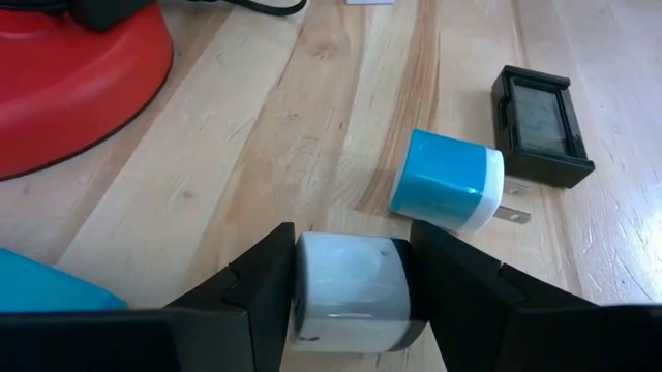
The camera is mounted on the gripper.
To fit around the flat black block, the fingers should spread 1.6in.
The small white cube at (347, 284) and the flat black block at (540, 124) are 5.1in apart.
Depth-wise, of the flat black block and the small white cube, the nearer is the small white cube.
